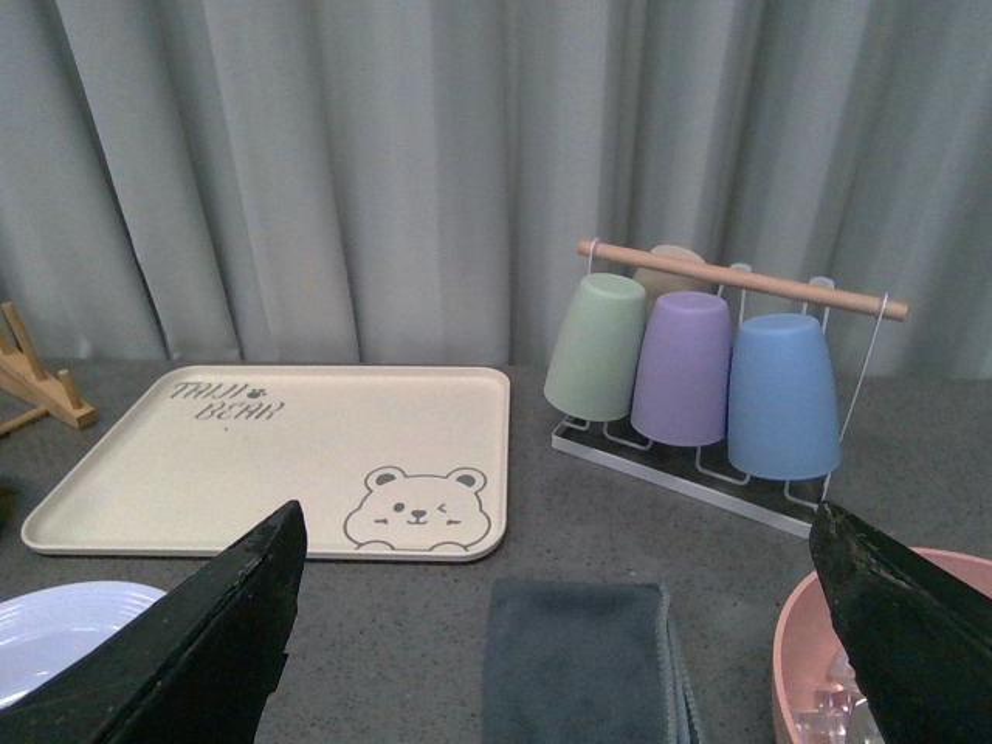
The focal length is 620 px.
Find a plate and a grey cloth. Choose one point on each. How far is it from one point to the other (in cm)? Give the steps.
Plate: at (388, 453), depth ≈ 56.8 cm
Grey cloth: at (583, 657), depth ≈ 37.5 cm
Offset in the image plane ≈ 18.4 cm
Depth offset = 56.8 - 37.5 = 19.3 cm
Straight-line distance = √(offset in the image plane² + depth offset²) = √(18.4² + 19.3²) = 26.7 cm
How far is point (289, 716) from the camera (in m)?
0.354
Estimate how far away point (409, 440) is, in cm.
58.5
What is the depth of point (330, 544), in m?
0.470
